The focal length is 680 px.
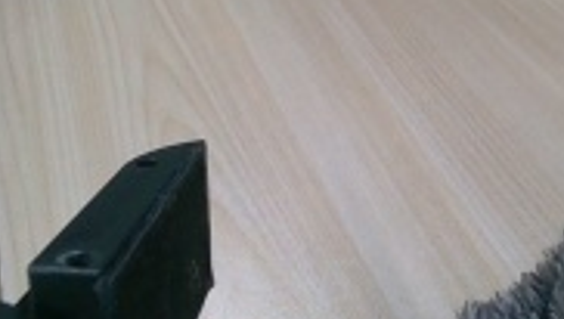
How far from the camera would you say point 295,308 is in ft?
0.61

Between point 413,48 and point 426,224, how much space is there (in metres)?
0.07

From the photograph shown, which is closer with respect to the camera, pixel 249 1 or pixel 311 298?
pixel 311 298

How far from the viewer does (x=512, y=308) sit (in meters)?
0.14

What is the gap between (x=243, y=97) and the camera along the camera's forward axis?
247mm

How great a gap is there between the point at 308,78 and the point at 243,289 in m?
0.08

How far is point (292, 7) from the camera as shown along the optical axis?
27.1 cm

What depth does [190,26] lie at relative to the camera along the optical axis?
11.16 inches

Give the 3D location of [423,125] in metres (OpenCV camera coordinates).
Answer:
(0.045, -0.011, 0.213)

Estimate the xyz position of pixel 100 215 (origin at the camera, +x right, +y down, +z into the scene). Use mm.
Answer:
(-21, 6, 81)

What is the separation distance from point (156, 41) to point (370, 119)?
10.8 centimetres

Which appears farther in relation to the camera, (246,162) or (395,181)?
(246,162)

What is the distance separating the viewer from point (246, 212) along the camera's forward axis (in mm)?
214

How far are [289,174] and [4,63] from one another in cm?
16.0

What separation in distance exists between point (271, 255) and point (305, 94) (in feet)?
0.21

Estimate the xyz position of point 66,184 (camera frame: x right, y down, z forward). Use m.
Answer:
(-0.075, 0.008, 0.247)

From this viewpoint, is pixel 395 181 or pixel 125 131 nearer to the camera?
pixel 395 181

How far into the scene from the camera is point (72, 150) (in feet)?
0.84

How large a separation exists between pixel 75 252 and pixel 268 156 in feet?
0.50

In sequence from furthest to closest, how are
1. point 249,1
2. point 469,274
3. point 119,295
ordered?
point 249,1
point 469,274
point 119,295

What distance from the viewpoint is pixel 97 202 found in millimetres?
84

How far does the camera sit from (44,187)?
0.25 metres

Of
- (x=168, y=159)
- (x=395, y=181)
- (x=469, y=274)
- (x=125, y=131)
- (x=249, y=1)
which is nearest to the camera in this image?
(x=168, y=159)
